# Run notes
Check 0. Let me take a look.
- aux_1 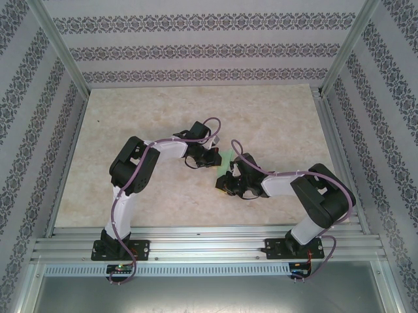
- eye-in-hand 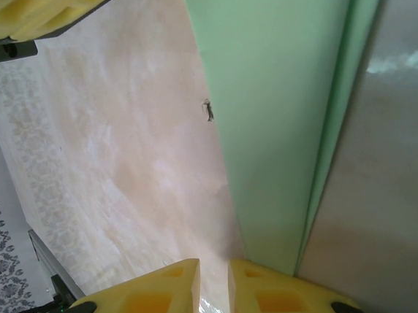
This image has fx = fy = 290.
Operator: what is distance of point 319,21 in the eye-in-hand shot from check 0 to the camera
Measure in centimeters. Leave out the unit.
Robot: 5.4
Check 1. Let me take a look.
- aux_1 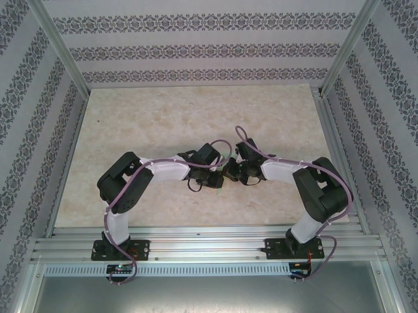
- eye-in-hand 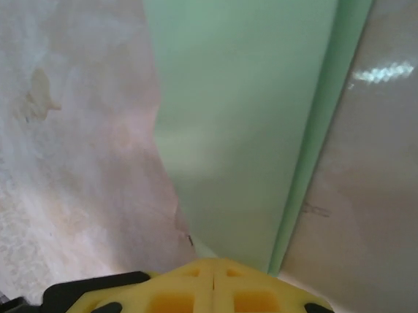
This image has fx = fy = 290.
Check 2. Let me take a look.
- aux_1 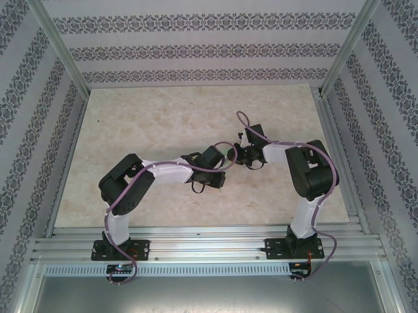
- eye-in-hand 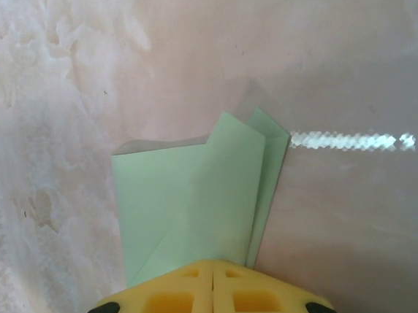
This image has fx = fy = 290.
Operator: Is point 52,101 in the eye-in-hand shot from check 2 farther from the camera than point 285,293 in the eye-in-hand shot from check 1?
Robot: yes
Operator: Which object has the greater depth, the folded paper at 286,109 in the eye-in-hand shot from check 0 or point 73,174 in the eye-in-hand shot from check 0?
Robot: point 73,174 in the eye-in-hand shot from check 0
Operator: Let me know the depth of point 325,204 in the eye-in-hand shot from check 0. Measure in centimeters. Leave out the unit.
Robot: 6.2
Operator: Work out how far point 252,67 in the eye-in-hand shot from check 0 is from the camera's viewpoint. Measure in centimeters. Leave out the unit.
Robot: 6.8
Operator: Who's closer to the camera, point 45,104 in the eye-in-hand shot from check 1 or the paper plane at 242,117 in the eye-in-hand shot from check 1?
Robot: paper plane at 242,117 in the eye-in-hand shot from check 1
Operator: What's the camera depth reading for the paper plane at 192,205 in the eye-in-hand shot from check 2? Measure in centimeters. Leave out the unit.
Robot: 9.6
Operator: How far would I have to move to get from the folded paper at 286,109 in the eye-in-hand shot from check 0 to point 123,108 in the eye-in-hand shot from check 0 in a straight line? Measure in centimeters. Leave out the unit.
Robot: 8.0
